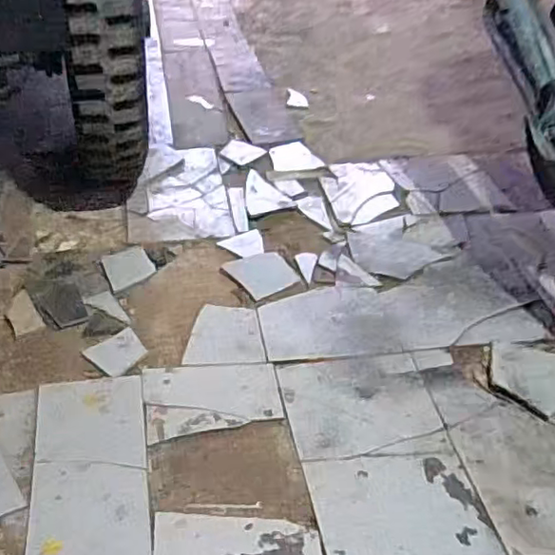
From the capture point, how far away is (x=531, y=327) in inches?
47.80

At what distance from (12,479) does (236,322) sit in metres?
0.51

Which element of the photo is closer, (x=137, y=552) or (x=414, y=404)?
(x=137, y=552)

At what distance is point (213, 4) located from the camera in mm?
2213

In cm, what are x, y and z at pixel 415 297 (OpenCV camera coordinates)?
(25.6, 4.8, 125.9)

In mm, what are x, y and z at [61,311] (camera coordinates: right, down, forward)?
(-438, 67, 1140)

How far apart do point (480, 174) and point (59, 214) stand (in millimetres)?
1000

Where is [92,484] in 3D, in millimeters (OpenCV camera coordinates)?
(-293, 329, 877)

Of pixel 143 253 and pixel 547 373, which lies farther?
pixel 143 253

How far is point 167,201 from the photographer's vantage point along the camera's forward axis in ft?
4.68

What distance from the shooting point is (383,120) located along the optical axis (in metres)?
1.73

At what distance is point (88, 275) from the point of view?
122.4 cm

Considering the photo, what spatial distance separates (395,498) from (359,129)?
104.3cm

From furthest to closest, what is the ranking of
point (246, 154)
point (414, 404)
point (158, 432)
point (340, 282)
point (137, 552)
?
point (246, 154)
point (340, 282)
point (414, 404)
point (158, 432)
point (137, 552)

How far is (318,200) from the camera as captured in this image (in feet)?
4.85

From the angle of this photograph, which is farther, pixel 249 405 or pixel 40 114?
pixel 40 114

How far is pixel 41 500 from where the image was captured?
835mm

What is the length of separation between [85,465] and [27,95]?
0.89m

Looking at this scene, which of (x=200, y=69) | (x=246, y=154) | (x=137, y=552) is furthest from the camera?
(x=200, y=69)

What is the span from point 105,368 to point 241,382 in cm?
25.2

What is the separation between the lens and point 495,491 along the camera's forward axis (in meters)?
0.95

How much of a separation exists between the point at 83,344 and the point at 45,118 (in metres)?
0.62

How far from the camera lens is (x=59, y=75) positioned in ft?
4.34
